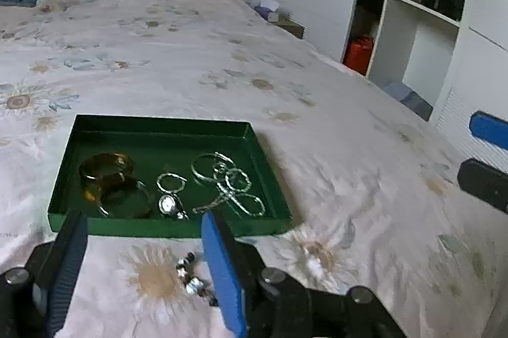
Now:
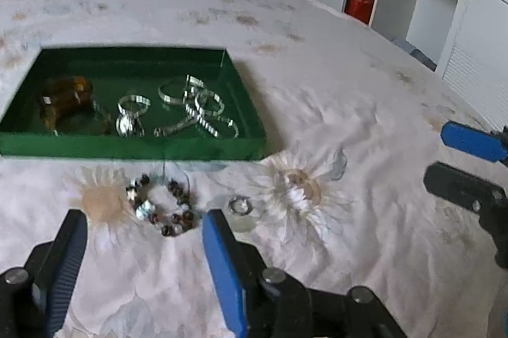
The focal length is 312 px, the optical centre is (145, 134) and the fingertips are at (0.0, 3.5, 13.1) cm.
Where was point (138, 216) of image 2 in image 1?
[189, 291]
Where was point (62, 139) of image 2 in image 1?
[112, 221]
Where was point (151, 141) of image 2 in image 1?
[191, 220]
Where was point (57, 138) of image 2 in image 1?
[107, 219]
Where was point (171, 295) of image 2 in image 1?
out of view
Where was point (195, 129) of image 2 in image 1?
[227, 205]
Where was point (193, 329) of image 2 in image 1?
out of view
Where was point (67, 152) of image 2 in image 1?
[116, 231]
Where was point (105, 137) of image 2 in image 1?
[152, 218]
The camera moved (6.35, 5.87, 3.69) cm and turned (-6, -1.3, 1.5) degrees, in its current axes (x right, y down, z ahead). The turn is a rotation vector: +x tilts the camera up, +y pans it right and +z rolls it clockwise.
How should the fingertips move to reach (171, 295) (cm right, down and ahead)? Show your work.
In image 1: out of view, so can't triangulate
Depth ≈ 21.9 cm
Right of the camera ≈ 2.0 cm
Down from the camera ≈ 12.6 cm
From the fingertips = (right, down, depth) - fingertips = (2.0, 12.6, 21.9) - (0.0, 3.5, 13.1) = (2.0, 9.1, 8.8) cm
Between the fingers? no
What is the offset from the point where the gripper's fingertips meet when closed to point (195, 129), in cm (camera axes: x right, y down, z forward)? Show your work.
In image 1: (227, 205)
Lens distortion: too large to triangulate
Depth ≈ 37.2 cm
Right of the camera = (x - centre x) * depth / focal length = (195 - 145) * 37.2 / 312 = 6.0 cm
Down from the camera = (y - centre y) * depth / focal length = (129 - 134) * 37.2 / 312 = -0.6 cm
From the fingertips = (right, down, depth) - fingertips = (6.0, -0.6, 37.2) - (0.0, 3.5, 13.1) = (6.0, -4.1, 24.1) cm
Between the fingers? no
